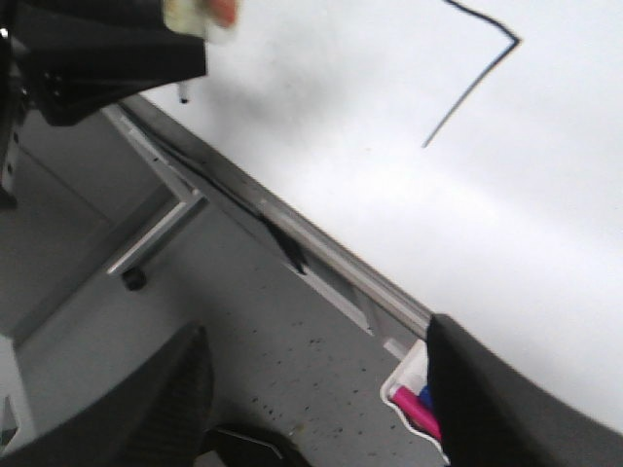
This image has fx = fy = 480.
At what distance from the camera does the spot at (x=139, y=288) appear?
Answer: 136.6 centimeters
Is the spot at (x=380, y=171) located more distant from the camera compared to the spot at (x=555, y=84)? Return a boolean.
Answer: true
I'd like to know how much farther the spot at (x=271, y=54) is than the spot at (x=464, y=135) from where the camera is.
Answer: 7.7 centimeters
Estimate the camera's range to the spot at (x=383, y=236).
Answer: 29.4 centimeters
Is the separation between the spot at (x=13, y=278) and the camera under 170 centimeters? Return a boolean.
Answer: true
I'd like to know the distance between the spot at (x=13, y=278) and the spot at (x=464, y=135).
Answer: 132.3 centimeters
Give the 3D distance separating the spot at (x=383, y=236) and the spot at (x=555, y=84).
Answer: 12.6 centimeters
